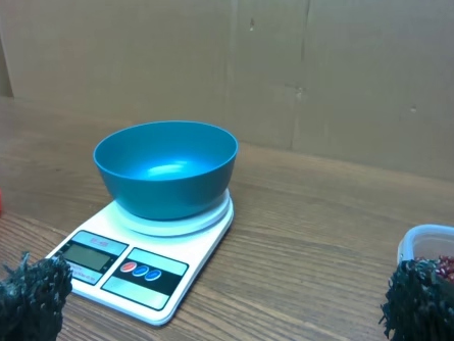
The white scale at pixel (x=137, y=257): still ahead of the fingertips after they advance 40 cm in the direction they face? Yes or no?

no

The bowl at pixel (x=164, y=160): still ahead of the fingertips after they advance 30 cm in the direction they face? Yes or no?

yes

What's the lateral misalignment of the bowl at pixel (x=164, y=160) relative to the jaws? No need to be exact.

left by 10 cm

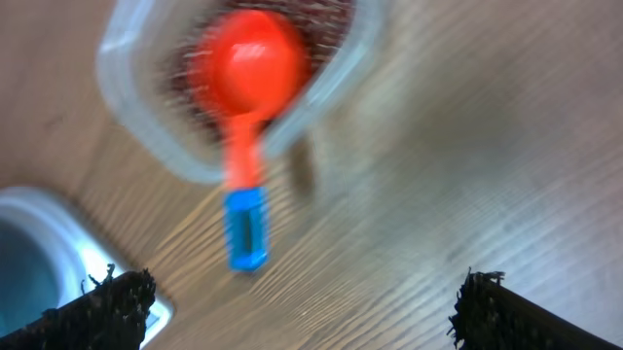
The orange scoop: still ahead of the fingertips after they advance 32 cm in the direction they face? Yes or no?

no

What's the lateral misalignment of the orange scoop relative to the jaws? No need to be exact.

left by 4 cm

